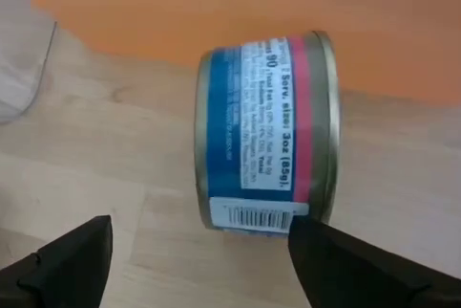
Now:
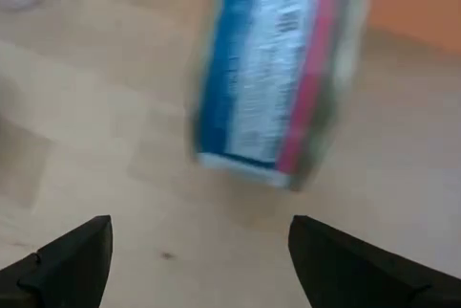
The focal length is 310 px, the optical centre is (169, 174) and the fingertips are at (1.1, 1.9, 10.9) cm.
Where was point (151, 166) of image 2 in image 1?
[155, 252]
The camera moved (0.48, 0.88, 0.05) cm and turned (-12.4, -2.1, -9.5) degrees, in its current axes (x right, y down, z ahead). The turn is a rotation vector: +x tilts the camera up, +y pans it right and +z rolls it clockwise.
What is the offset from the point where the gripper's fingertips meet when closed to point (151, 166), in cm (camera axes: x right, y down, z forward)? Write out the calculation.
Match in image 1: (155, 252)
Lens distortion: small
Corrected for the turn = (155, 252) rotated by (12.4, 2.1, 9.5) degrees = (160, 181)
Disparity in y = 181 - 166 = 15 px
Pixels from centre = 181 - 174 = 7 px
Depth = (focal length * move down - pixels from centre * move ahead) / disparity = (310 * 0.88 - 7 * 0.05) / 15 = (272.8 - 0.35) / 15 = 272.45 / 15 = 18.2 cm
Right of the camera = (x - centre x) * depth / focal length = (151 - 169) * 18.2 / 310 = -1.1 cm
Down from the camera = (y - centre y) * depth / focal length = (166 - 174) * 18.2 / 310 = -0.5 cm
From the fingertips = (right, down, depth) - fingertips = (-1.1, -0.5, 18.2) - (1.1, 1.9, 10.9) = (-2.2, -2.4, 7.3) cm
Would closing now pinch that exact spot? no
